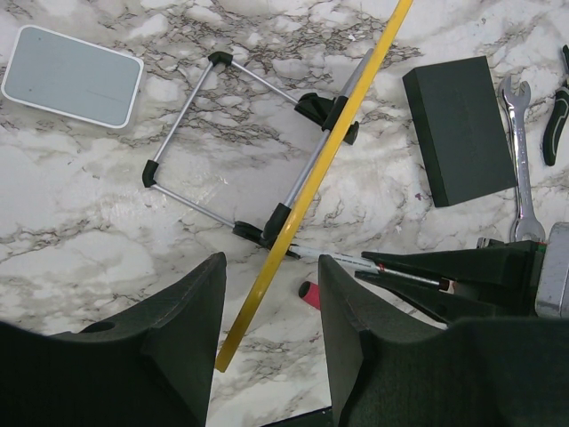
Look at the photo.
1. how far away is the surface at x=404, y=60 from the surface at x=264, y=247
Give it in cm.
The distance separating the surface at x=264, y=247 and the surface at x=404, y=60 is roughly 27.2 centimeters.
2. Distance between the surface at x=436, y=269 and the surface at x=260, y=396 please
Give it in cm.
The real-world distance between the surface at x=436, y=269 and the surface at x=260, y=396 is approximately 22.9 centimeters.
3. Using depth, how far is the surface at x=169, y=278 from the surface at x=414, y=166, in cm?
Between the surface at x=169, y=278 and the surface at x=414, y=166, the distance is 29.5 centimeters.
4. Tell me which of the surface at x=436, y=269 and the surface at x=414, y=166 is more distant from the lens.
When the surface at x=436, y=269 and the surface at x=414, y=166 are compared by camera distance, the farther is the surface at x=414, y=166.
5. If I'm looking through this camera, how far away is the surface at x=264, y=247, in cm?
The distance between the lens and the surface at x=264, y=247 is 35.6 centimeters.
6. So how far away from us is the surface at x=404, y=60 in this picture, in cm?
The distance between the lens and the surface at x=404, y=60 is 40.6 centimeters.
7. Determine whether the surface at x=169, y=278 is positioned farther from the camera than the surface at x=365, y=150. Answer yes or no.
no
